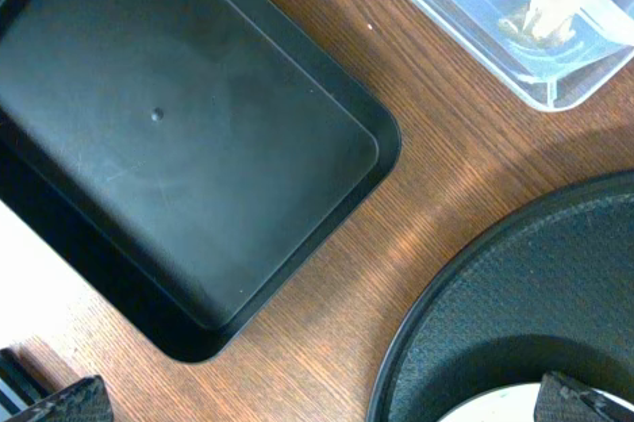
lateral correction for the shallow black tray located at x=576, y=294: Right
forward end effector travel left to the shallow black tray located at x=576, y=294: 16.0 centimeters
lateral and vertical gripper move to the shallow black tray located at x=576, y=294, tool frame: 15.6 centimeters right and 7.7 centimeters down
